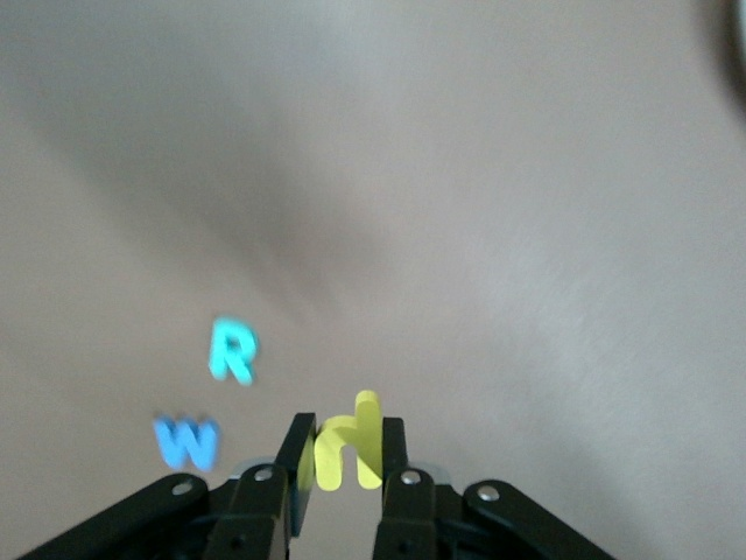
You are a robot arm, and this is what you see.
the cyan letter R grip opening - 2.7 centimeters
